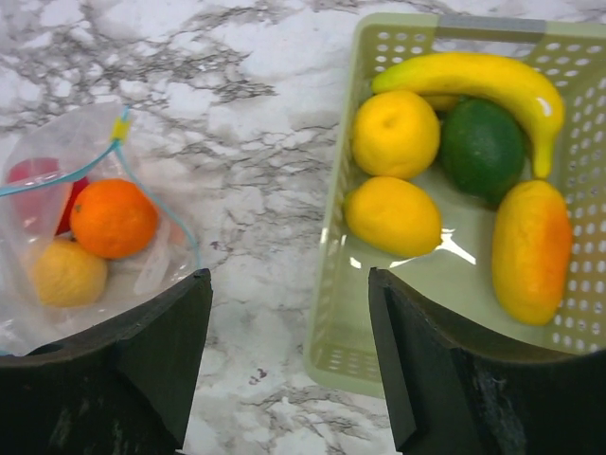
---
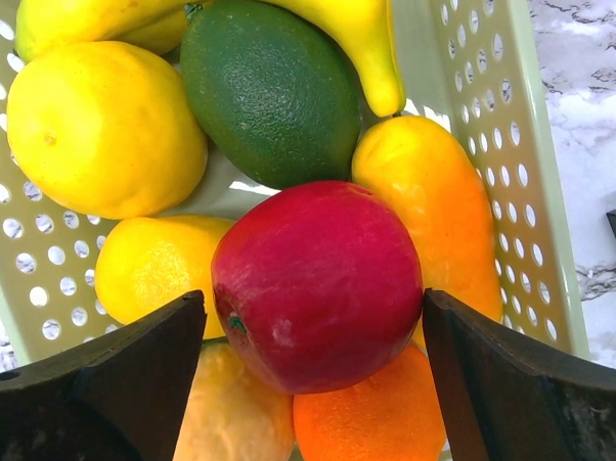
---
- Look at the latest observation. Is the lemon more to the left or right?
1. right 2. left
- 2. left
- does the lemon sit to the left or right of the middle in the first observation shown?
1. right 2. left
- 2. left
